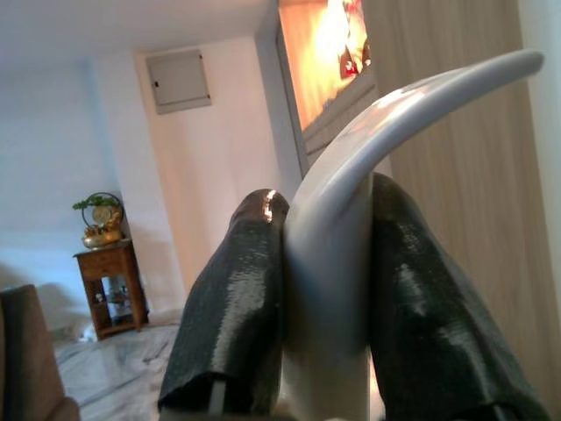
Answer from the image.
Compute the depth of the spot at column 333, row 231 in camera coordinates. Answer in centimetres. 6.6 centimetres
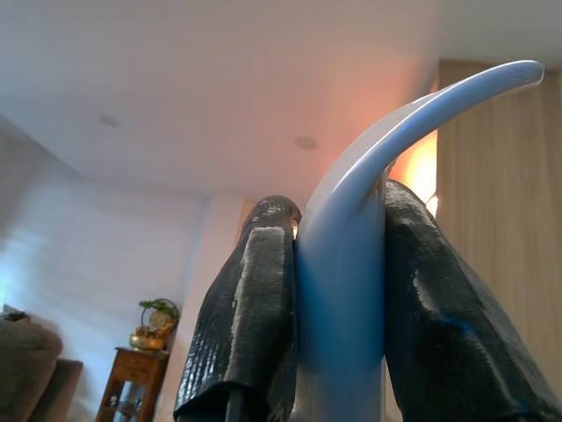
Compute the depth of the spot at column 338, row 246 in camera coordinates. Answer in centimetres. 6.7 centimetres
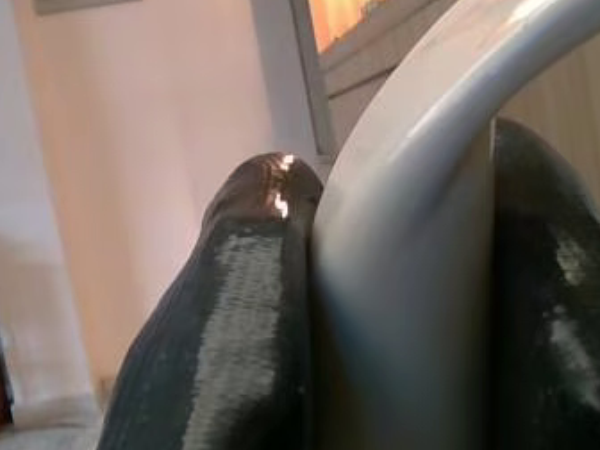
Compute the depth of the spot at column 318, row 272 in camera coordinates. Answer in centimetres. 7.0 centimetres
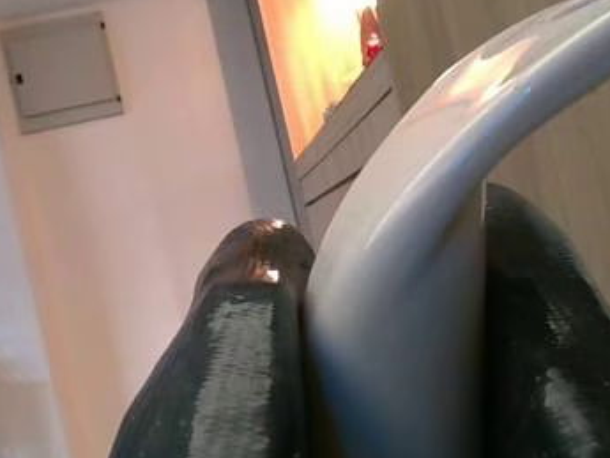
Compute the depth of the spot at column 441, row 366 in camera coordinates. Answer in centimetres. 6.6 centimetres
